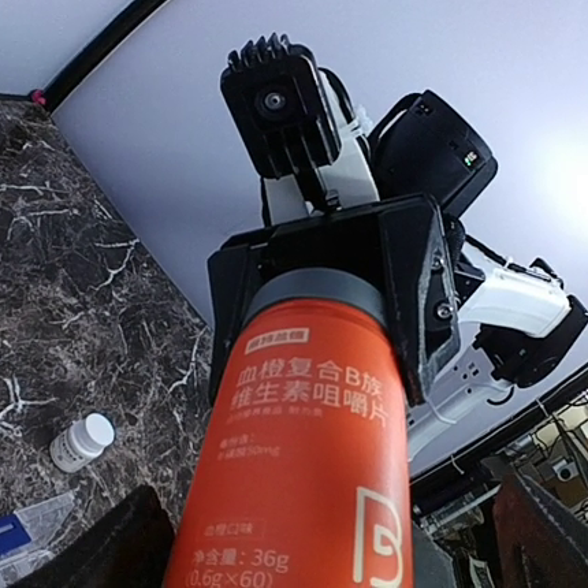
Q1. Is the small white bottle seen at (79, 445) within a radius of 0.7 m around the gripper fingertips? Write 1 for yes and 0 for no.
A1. 1

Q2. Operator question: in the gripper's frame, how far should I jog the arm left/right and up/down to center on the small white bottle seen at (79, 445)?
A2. left by 0.197 m, down by 0.175 m

